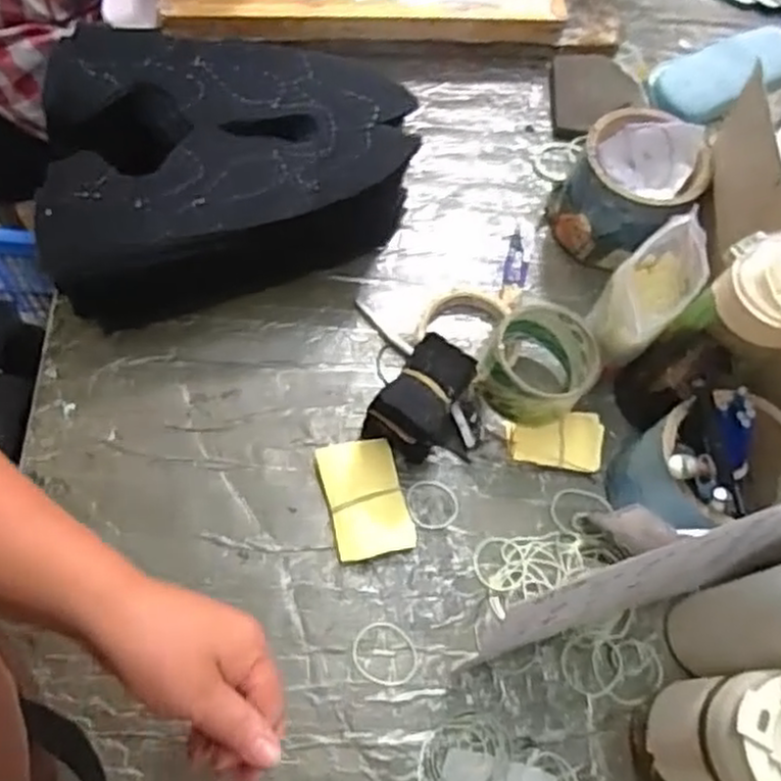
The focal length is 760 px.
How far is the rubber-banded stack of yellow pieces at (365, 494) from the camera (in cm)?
62.5
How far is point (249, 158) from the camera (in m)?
0.62
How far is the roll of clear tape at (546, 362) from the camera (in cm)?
64.4
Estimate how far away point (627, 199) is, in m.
0.65
